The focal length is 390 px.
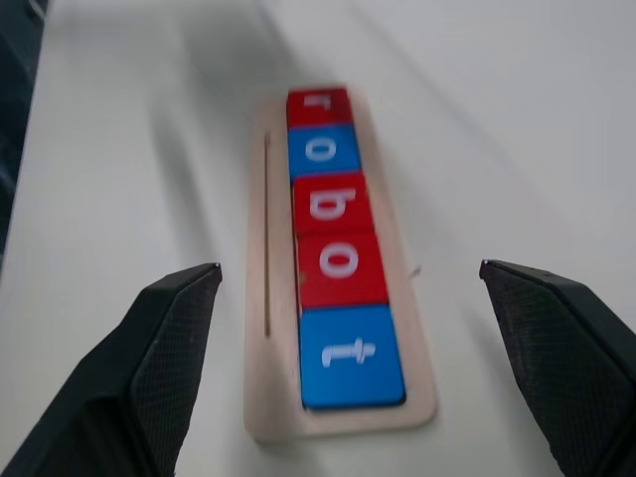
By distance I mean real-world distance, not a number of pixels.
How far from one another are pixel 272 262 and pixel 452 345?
0.071 m

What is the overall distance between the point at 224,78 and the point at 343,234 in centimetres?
13.7

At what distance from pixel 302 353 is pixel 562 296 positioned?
0.248 feet

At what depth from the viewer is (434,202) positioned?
0.559ft

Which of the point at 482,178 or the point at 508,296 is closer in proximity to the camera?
the point at 508,296

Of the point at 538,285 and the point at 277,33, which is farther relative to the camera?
the point at 277,33

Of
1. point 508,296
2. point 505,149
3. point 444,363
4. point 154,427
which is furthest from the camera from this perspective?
point 505,149

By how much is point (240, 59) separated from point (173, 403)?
21.8 cm

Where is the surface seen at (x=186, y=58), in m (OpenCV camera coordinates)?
(-0.078, -0.112, 0.242)

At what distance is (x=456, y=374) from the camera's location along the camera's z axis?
0.419 ft

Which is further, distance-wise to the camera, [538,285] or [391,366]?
[391,366]

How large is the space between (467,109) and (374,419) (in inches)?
6.26

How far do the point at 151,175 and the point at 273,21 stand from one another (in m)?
0.141

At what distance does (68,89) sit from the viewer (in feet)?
0.772

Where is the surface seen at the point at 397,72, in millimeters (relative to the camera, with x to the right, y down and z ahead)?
(48, -93, 220)

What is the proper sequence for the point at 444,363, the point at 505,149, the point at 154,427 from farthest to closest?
the point at 505,149, the point at 444,363, the point at 154,427

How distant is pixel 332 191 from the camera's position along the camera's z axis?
0.160 m

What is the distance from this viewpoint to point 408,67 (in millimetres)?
222

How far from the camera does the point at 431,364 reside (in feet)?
0.424

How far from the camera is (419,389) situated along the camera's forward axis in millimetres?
121

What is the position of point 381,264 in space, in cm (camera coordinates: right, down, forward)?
(2.5, 1.0, 14.1)

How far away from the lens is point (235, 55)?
240 millimetres

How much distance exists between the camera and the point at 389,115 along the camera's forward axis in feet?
0.660
